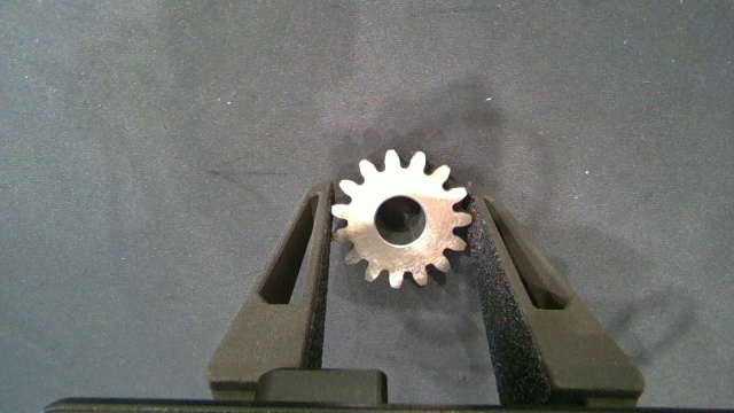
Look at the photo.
the point at (561, 126) vs the point at (533, 295), which is further away
the point at (561, 126)
Distance between the mat at (137, 103) and the point at (41, 293) please
(Unit: centimeters) Say it as you would aloud.
nine centimetres
camera to the mat at (137, 103) distance pls
(Unit: centimeters) Say it as you would aloud.
thirteen centimetres
Distance between the point at (553, 228) and the point at (100, 209) please
(Unit: centimeters) Say it as you would aloud.
seventeen centimetres
